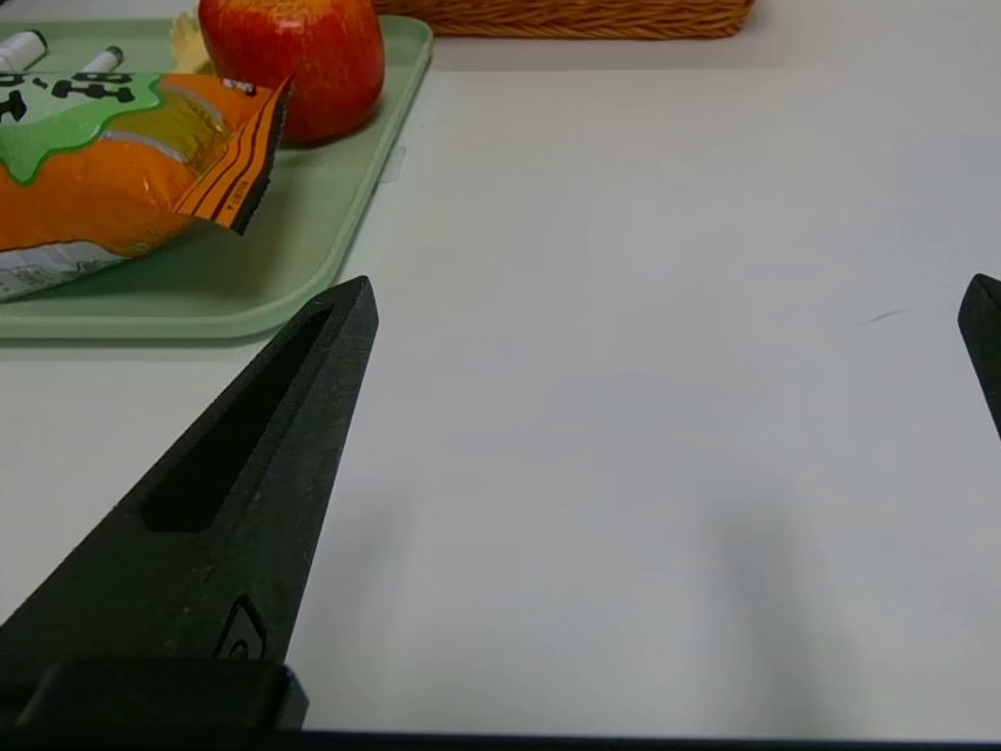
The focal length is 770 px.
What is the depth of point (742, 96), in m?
0.398
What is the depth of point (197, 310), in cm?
26.9
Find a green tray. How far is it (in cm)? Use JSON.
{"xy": [221, 285], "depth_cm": 27.9}
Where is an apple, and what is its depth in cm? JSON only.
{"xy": [289, 19], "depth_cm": 31.7}
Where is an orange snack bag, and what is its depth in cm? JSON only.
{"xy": [27, 174], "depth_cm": 24.4}
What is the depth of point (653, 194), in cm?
32.9
